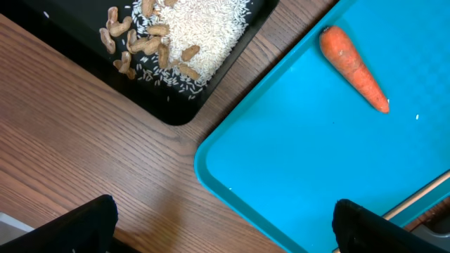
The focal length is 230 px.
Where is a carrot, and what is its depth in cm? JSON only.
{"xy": [338, 48], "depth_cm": 23.7}
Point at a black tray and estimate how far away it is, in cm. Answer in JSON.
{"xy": [67, 31], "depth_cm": 25.5}
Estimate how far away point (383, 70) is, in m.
0.270
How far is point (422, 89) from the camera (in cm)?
27.8
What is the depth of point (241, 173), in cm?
31.6
